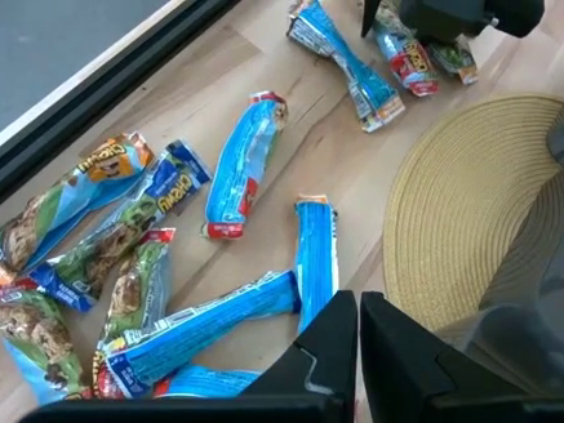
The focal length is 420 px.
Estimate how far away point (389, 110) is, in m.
0.363
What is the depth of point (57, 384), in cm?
24.3
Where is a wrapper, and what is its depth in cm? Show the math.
Location: (8, 250)
Edges: (49, 188), (75, 224)
Apparent size = sqrt((75 - 49)^2 + (224 - 188)^2) = 44 px
Physical size: about 2.9 cm
Depth = focal length * physical size / apparent size = 420 * 2.9 / 44 = 27.7 cm
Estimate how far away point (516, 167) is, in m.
0.390
